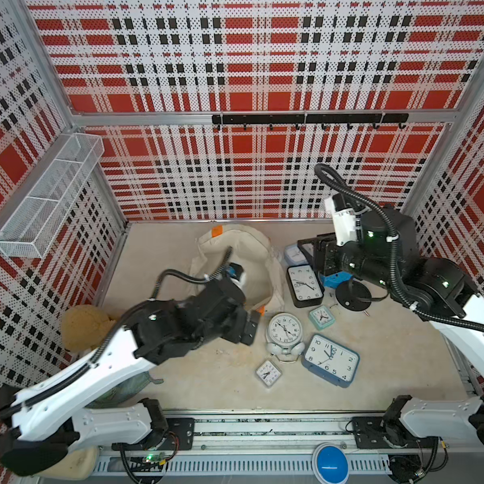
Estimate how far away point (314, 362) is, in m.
0.836
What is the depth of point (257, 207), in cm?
125.0
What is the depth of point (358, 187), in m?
1.164
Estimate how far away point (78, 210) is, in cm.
97.3
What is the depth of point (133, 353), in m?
0.406
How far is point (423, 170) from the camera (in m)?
1.073
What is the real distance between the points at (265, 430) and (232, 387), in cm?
14.0
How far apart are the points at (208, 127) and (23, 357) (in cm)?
82.0
